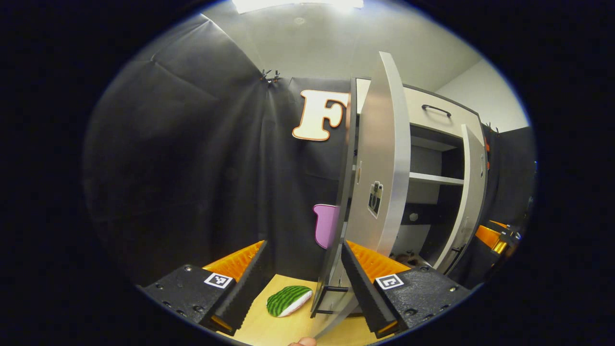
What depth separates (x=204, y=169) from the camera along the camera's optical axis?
0.386 meters

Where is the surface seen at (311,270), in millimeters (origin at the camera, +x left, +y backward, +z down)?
(-24, -738, 631)

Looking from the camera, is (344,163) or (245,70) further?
(245,70)

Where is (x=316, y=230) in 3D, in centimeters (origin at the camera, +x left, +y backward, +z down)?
(-4.4, -72.0, 31.3)

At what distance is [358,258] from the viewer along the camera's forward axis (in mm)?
105

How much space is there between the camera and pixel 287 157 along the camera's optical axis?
724mm

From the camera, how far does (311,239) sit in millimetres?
728

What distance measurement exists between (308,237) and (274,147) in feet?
1.783

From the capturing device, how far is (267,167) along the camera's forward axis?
0.718 meters

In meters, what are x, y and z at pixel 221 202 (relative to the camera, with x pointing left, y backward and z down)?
(0.304, -0.474, 0.106)

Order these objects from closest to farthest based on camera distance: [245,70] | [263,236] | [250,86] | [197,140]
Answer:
[197,140]
[245,70]
[250,86]
[263,236]

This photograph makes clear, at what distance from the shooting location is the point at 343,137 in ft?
2.200

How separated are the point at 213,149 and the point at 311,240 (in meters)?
0.649

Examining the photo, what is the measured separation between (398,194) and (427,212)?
2.278ft

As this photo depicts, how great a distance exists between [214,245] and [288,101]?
80.4 cm

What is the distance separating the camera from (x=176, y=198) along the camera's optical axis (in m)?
0.282

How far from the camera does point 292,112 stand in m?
0.705

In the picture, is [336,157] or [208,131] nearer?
[208,131]

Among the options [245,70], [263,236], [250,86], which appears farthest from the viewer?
[263,236]

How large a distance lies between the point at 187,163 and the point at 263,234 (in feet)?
1.825

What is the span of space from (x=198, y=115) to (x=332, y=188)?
625 mm

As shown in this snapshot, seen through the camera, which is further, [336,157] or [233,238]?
[336,157]

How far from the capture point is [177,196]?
0.285 meters
